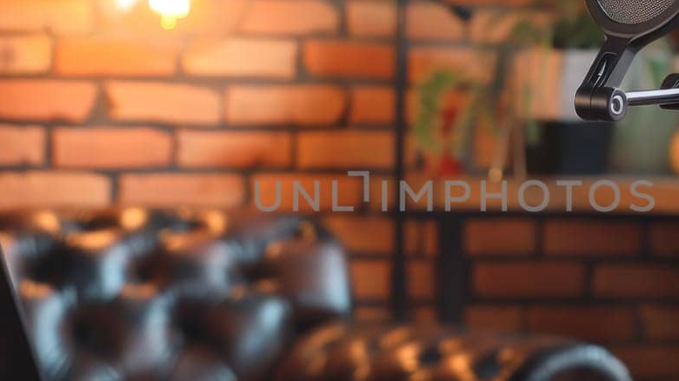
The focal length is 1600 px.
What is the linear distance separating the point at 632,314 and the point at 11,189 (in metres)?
1.24

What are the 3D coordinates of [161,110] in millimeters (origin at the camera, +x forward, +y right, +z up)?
(2889, -318, 142)

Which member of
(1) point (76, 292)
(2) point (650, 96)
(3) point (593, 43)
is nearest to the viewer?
(2) point (650, 96)

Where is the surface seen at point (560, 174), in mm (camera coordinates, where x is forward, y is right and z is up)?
(2804, 389, 28)

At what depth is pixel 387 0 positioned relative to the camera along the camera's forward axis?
3046 millimetres

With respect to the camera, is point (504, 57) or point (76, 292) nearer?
point (76, 292)

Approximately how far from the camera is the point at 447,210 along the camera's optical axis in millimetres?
2841

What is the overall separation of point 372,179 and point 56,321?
0.84 meters

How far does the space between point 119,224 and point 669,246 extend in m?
1.26

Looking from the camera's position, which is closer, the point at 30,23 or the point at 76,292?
the point at 76,292

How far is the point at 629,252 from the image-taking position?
125 inches

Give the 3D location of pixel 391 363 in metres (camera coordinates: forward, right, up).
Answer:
(2.13, 0.07, -0.23)

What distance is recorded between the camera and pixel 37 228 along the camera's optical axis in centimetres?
239

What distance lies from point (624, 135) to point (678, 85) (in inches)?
72.8

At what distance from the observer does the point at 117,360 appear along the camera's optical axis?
7.75 ft

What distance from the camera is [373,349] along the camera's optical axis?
2.20 m

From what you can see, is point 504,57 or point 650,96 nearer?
point 650,96

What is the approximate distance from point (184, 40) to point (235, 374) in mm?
565

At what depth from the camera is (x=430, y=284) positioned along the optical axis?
3.07 metres

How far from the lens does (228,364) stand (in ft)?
7.89

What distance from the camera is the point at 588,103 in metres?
1.08

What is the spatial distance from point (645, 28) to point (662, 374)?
2.20 m

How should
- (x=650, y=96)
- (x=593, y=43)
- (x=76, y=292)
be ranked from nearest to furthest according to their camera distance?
(x=650, y=96) → (x=76, y=292) → (x=593, y=43)
